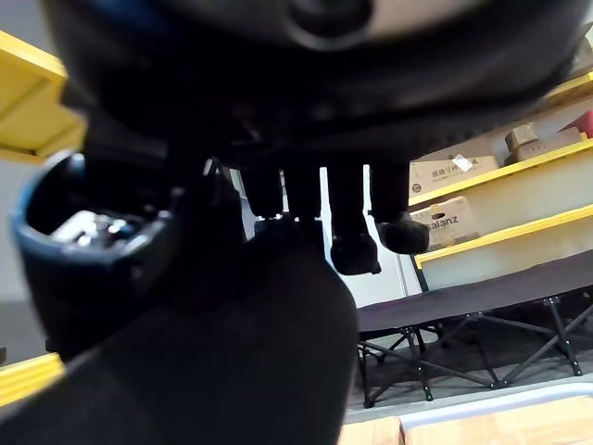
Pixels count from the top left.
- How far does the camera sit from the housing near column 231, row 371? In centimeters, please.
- From the lens, the housing near column 231, row 371 is about 5.3 centimeters away.
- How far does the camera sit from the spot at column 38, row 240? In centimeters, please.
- From the lens, the spot at column 38, row 240 is about 4.6 centimeters away.
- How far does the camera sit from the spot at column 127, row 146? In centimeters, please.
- From the lens, the spot at column 127, row 146 is about 5.4 centimeters away.
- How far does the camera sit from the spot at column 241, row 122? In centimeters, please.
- From the lens, the spot at column 241, row 122 is about 5.3 centimeters away.
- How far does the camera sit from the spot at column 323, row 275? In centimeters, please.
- From the lens, the spot at column 323, row 275 is about 7.4 centimeters away.
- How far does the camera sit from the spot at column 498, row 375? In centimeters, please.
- From the lens, the spot at column 498, row 375 is about 148.4 centimeters away.
